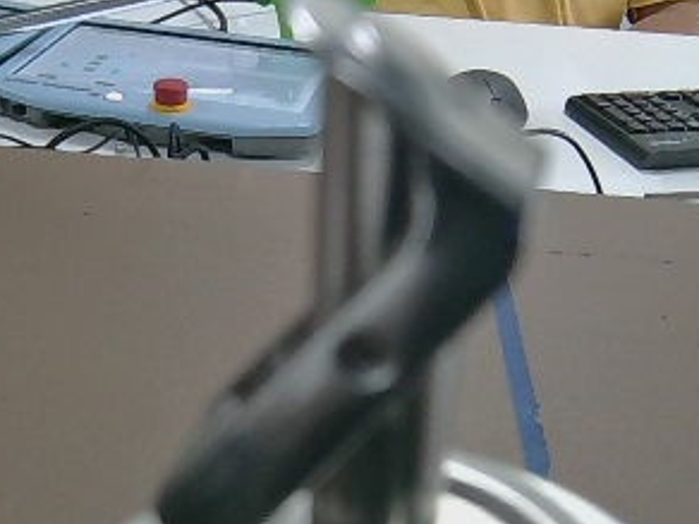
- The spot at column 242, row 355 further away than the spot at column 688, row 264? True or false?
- false
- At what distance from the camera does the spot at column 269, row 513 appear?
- 6.2 inches
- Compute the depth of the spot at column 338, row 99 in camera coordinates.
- 5.8 inches
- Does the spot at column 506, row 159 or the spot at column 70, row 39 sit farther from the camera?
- the spot at column 70, row 39
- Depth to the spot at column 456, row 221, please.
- 5.7 inches
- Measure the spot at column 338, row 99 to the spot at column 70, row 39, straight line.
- 37.8 inches
